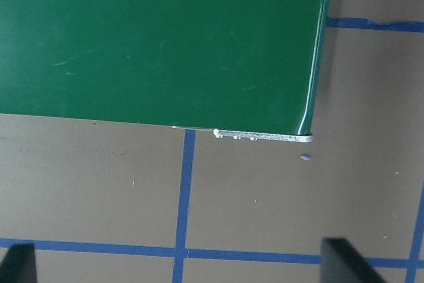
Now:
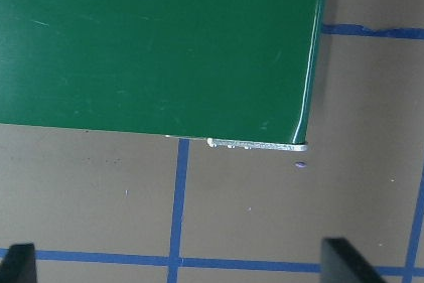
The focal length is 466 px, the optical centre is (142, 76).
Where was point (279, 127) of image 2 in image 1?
[285, 118]
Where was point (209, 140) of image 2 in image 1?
[216, 131]
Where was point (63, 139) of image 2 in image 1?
[71, 131]
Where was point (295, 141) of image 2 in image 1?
[300, 132]
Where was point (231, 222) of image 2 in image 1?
[236, 213]
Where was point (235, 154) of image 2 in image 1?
[240, 146]
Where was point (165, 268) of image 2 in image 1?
[172, 259]
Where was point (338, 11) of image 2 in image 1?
[344, 4]
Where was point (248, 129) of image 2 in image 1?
[253, 120]
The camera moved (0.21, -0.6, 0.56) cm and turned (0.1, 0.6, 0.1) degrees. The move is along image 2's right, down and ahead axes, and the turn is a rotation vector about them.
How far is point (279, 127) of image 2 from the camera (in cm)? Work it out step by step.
Same point in image 1: (285, 118)
Lens distortion: small
Without the rotation = (285, 118) rotated by (-0.1, -0.6, -0.1) degrees = (280, 118)
Parallax in y = 118 - 127 = -9 px, too small to triangulate
Depth by eye ≈ 36.6 cm
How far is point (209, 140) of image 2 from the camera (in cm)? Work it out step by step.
Same point in image 1: (216, 131)
Lens distortion: small
Without the rotation = (216, 131) rotated by (-0.1, -0.6, -0.1) degrees = (211, 132)
Parallax in y = 132 - 140 = -8 px, too small to triangulate
Depth by eye ≈ 36.9 cm
